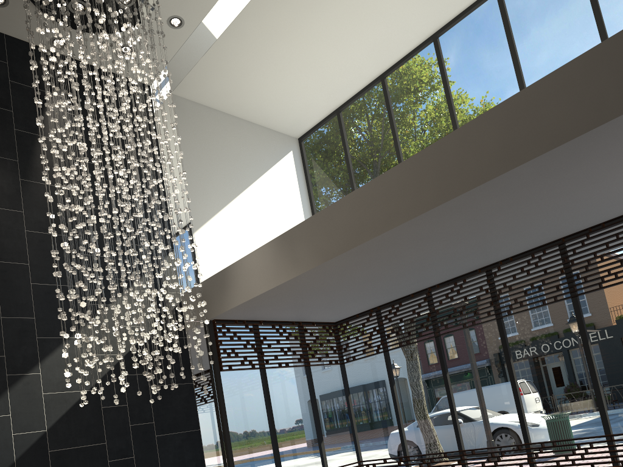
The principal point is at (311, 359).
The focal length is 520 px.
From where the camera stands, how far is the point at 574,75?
3398mm

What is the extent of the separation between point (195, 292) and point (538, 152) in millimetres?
4257

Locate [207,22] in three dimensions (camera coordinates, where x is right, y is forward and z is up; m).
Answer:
(-1.17, 5.92, 3.80)

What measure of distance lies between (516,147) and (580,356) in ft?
9.22

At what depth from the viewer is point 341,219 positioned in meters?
4.88

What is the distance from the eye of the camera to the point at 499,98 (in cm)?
616

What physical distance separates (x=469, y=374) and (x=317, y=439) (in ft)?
7.45

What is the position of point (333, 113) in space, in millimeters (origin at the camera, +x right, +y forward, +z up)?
(330, 8008, 3758)

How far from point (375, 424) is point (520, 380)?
2259 millimetres

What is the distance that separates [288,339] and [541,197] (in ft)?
12.6

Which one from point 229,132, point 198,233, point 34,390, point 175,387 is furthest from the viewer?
point 229,132

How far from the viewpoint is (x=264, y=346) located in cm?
712

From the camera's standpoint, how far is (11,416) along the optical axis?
4.85 meters

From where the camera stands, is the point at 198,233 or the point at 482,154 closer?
the point at 482,154

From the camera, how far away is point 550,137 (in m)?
3.52

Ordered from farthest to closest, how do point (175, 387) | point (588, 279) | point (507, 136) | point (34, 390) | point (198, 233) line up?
point (198, 233), point (588, 279), point (34, 390), point (175, 387), point (507, 136)

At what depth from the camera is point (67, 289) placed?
546 centimetres

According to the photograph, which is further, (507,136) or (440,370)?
(440,370)

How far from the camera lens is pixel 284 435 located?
23.0 feet

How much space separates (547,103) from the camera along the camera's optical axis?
3.53 meters

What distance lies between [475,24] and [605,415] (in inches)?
190

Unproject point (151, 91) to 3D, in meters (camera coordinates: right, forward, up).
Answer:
(-2.06, 6.75, 3.45)
